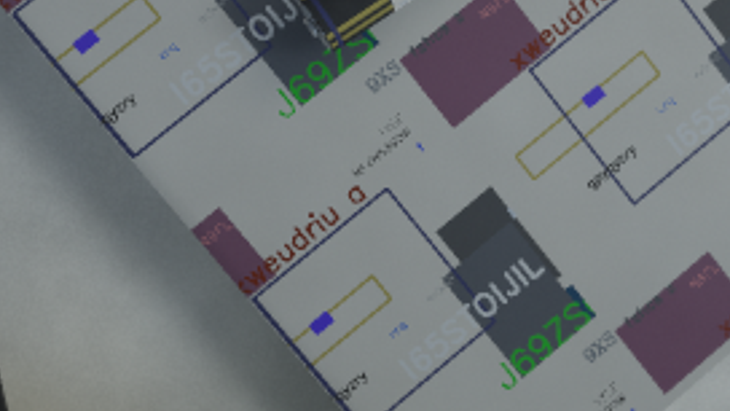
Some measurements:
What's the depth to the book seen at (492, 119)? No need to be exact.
around 0.19 metres
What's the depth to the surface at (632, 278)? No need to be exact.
around 0.20 metres
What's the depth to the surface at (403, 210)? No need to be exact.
around 0.19 metres
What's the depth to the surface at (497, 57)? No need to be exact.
around 0.19 metres
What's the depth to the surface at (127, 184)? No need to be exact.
around 0.20 metres
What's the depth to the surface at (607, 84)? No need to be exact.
around 0.20 metres
